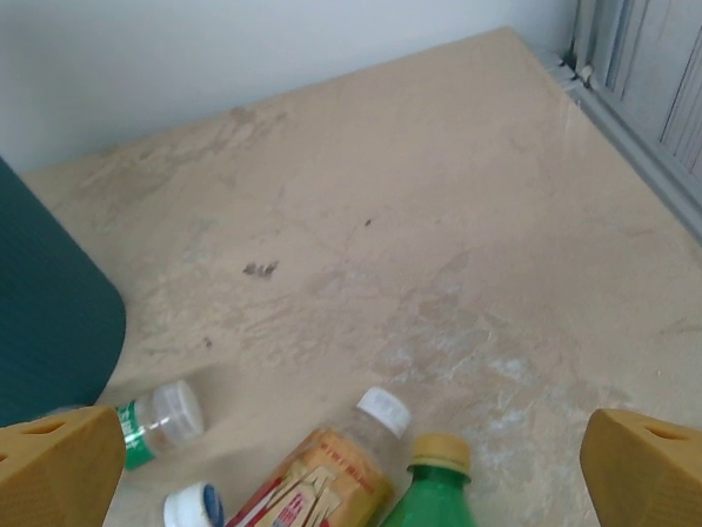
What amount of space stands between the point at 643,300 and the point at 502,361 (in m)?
0.102

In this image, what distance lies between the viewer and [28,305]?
291 millimetres

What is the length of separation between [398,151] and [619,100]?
244 millimetres

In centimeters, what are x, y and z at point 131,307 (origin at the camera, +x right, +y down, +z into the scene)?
(-19.2, 3.8, 40.1)

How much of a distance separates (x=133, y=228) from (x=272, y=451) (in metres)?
0.287

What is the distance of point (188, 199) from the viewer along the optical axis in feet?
1.561

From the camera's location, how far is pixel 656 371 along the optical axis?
0.274 metres

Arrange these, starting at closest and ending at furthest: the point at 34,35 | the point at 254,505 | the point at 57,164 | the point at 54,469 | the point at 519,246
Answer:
the point at 54,469
the point at 254,505
the point at 519,246
the point at 34,35
the point at 57,164

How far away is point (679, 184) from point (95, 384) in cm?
50.7

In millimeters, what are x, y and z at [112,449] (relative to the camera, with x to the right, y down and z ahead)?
(-47, 37, 91)

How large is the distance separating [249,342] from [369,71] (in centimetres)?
36.4

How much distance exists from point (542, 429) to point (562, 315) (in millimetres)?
80

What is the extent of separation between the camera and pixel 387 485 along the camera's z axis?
0.234 meters

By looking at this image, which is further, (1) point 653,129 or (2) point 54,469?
(1) point 653,129

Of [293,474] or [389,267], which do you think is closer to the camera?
[293,474]

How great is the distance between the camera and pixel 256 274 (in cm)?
39.2

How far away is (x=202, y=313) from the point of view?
0.378m

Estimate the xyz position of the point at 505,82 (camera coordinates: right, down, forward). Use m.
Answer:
(0.159, -0.187, 0.478)

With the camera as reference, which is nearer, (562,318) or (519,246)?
(562,318)

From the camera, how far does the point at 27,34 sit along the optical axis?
48.9cm

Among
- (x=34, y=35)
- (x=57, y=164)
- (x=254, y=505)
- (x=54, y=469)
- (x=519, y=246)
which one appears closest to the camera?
(x=54, y=469)

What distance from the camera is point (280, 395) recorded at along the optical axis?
1.045 ft

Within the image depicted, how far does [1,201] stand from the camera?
0.282 meters
